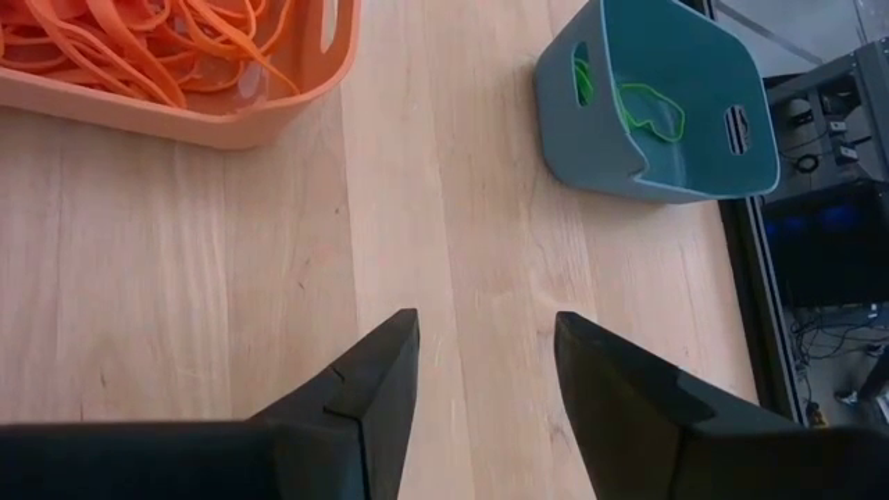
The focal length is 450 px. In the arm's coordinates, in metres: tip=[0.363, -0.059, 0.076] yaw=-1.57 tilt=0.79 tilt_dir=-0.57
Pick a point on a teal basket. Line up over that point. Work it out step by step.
Teal basket: pixel (653, 109)
Where the gripper would land: (369, 350)
Offset right in the picture ~ 0.195 m
Offset up in the picture ~ 0.173 m
Picture right, in the arm's axes = (cos(yaw), sin(yaw)) = (cos(-1.57), sin(-1.57)) = (0.001, -1.000)
Picture up, in the arm's axes = (-sin(yaw), cos(yaw)) = (1.000, 0.001)
Move = offset right * picture right + offset up * picture up = 0.195 * (0.001, -1.000) + 0.173 * (1.000, 0.001) = (0.173, -0.195) m
New position = tip + move = (0.363, -0.059) + (0.173, -0.195) = (0.536, -0.254) m
Distance to move = sqrt(0.173**2 + (-0.195)**2) = 0.261 m
Already lined up (within 0.02 m)? 0.261 >= 0.02, so no
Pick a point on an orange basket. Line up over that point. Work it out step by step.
Orange basket: pixel (236, 118)
Where the gripper would land: (369, 350)
Offset right in the picture ~ -0.061 m
Offset up in the picture ~ 0.059 m
Picture right, in the arm's axes = (cos(yaw), sin(yaw)) = (cos(-1.57), sin(-1.57)) = (0.001, -1.000)
Picture up, in the arm's axes = (-sin(yaw), cos(yaw)) = (1.000, 0.001)
Move = offset right * picture right + offset up * picture up = -0.061 * (0.001, -1.000) + 0.059 * (1.000, 0.001) = (0.059, 0.061) m
New position = tip + move = (0.363, -0.059) + (0.059, 0.061) = (0.422, 0.002) m
Distance to move = sqrt(0.059**2 + 0.061**2) = 0.085 m
Already lined up (within 0.02 m)? 0.085 >= 0.02, so no
